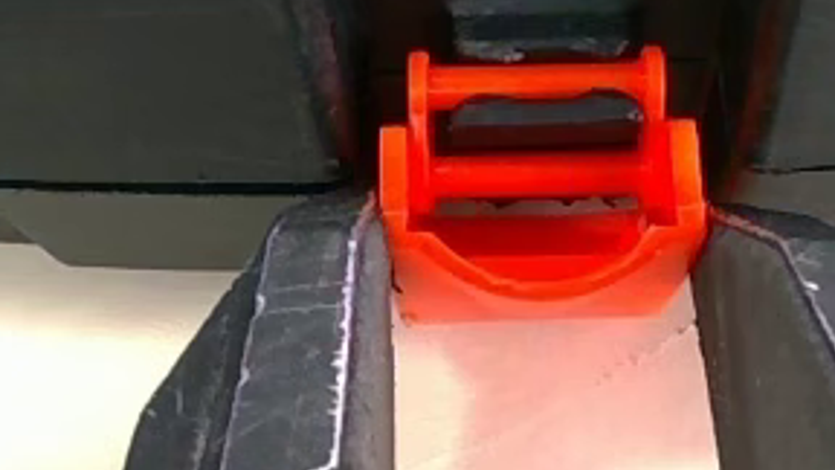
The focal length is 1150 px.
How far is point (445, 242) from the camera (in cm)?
10.4
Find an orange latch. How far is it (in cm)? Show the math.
Pixel: (517, 233)
Endpoints: (380, 188), (699, 180)
Size in pixels = sqrt((699 - 380)**2 + (188 - 180)**2) = 319 px
Actual size ~ 2.7 cm
Distance = focal length * actual size / size in pixels = 1150 * 2.7 / 319 = 9.7 cm
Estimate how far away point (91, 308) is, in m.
0.142
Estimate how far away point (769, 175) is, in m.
0.103
